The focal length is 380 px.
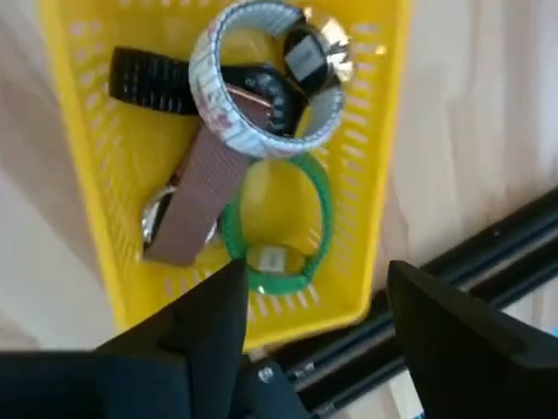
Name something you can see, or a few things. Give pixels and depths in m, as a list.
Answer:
- yellow basket (84,187): 0.120 m
- white watch (216,101): 0.128 m

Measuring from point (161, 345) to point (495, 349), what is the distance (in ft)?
0.17

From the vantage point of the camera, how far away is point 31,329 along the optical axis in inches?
7.66

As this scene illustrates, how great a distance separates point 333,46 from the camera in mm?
147

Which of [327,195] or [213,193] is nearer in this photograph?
[213,193]

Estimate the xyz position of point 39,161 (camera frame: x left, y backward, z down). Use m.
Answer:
(0.103, -0.163, -0.021)

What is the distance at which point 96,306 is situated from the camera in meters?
0.20

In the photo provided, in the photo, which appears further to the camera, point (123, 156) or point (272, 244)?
point (272, 244)

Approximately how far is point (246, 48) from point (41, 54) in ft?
0.27

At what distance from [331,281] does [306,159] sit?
64 millimetres

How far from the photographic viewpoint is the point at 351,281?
184mm

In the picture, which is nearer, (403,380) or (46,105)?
(46,105)

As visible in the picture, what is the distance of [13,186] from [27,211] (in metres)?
0.01

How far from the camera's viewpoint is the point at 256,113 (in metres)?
0.14

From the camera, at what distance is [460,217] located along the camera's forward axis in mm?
272

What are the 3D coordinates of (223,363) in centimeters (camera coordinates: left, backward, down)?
(1.2, -7.9, 3.2)

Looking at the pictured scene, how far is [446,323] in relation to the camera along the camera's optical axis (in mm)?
74

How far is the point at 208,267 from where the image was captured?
0.20 metres
